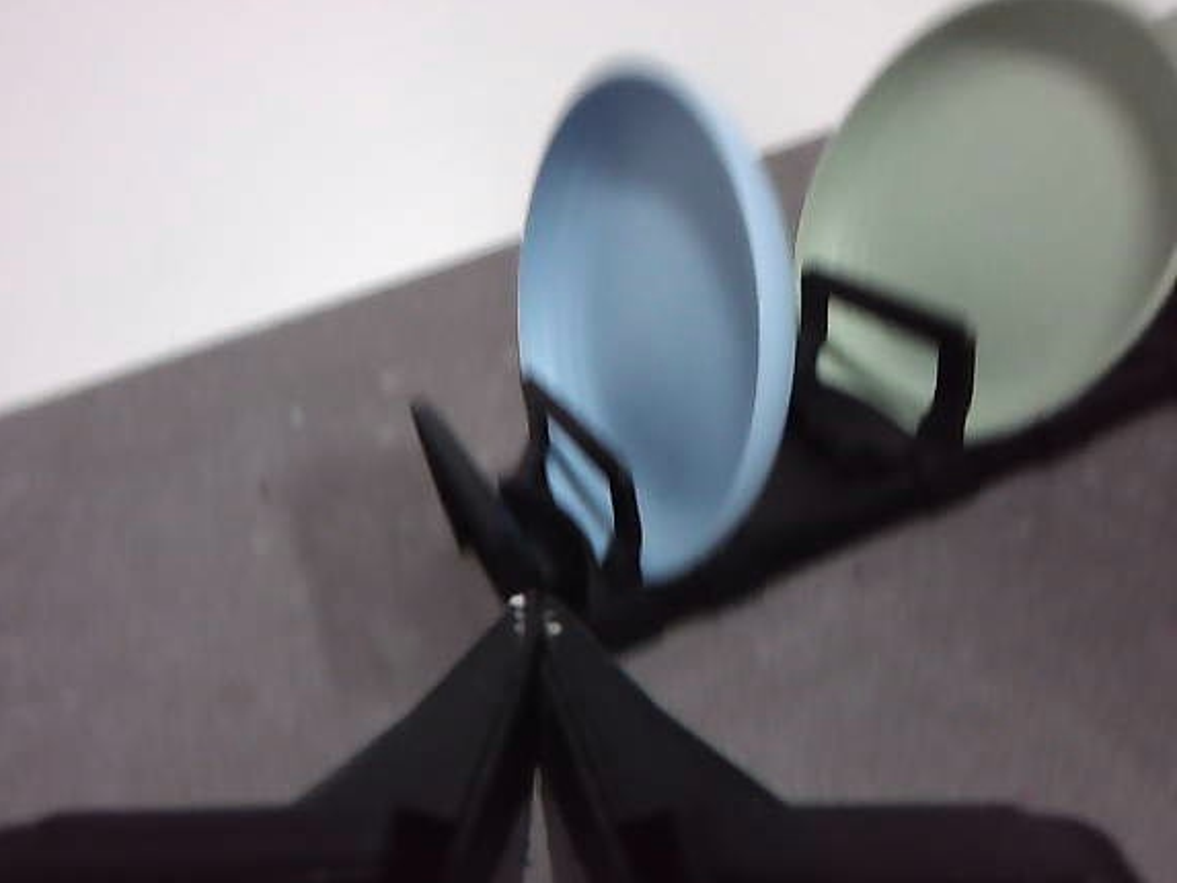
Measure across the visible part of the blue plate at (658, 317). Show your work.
True size ≈ 18.2 cm
Edge pixels: (656, 70), (656, 580)
Size in the image = 580 - 70 = 510 px
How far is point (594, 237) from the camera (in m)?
0.415
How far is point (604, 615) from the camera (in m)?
0.352
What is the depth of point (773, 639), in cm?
35.0
